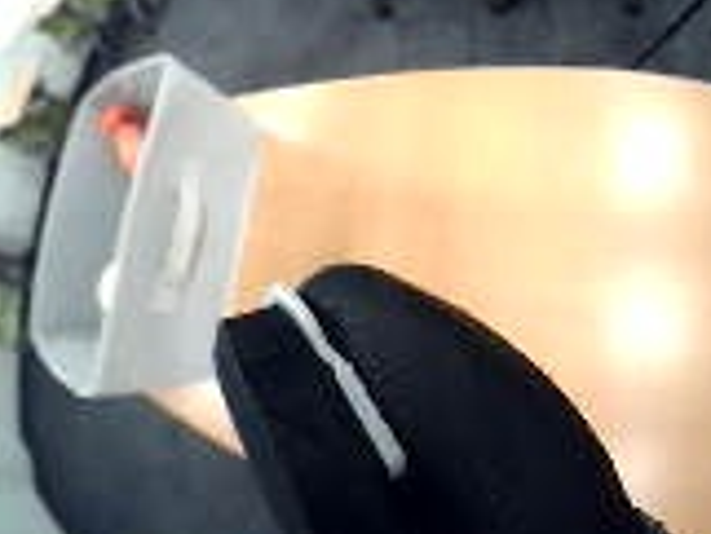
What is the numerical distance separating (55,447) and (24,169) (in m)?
2.135

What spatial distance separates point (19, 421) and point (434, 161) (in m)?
3.324

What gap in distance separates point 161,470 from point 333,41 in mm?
2099

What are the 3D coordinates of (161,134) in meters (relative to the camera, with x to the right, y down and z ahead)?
(-0.179, -0.121, 0.268)

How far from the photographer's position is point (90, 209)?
39.0 cm

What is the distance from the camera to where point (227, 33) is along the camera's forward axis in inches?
60.99

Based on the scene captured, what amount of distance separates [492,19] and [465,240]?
4.108 feet

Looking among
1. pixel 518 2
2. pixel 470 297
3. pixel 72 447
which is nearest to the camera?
pixel 470 297

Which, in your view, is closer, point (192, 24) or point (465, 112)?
point (465, 112)

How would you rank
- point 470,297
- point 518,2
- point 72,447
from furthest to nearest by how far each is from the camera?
point 72,447, point 518,2, point 470,297

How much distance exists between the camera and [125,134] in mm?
338

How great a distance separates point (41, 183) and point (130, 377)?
293.2 centimetres

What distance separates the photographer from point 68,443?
5.082 ft

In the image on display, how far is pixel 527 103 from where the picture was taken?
0.308 meters

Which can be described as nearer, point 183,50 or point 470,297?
point 470,297

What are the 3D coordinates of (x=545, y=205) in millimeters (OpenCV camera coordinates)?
(176, -49, 301)

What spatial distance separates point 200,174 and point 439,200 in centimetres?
24.7

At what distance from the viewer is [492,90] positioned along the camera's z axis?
1.052ft

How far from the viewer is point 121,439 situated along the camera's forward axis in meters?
1.400

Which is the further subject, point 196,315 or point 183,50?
point 183,50

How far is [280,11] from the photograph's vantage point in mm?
1436

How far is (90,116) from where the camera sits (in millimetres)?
357

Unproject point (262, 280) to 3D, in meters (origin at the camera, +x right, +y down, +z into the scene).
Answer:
(-0.105, 0.017, 0.390)
